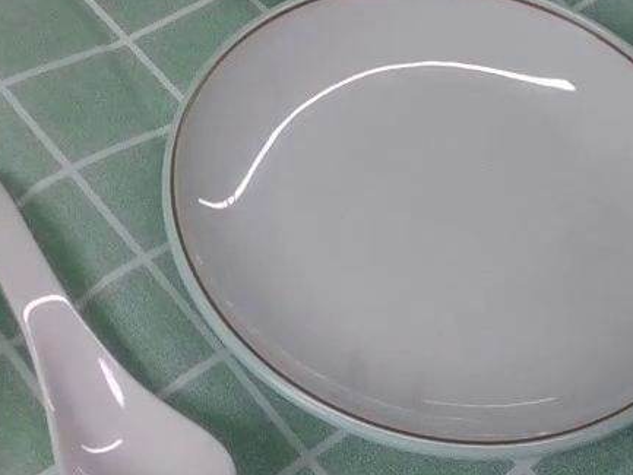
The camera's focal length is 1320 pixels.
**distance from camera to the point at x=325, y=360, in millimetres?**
The camera is 387 millimetres from the point at x=325, y=360.

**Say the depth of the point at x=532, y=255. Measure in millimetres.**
I'd estimate 419 millimetres.

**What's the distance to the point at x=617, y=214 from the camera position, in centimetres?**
Its depth is about 42.9 centimetres.

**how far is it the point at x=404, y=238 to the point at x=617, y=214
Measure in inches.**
My estimate is 2.9 inches.

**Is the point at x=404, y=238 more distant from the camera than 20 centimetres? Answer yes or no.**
Yes

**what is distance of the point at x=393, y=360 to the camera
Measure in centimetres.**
About 39.2 centimetres from the camera.

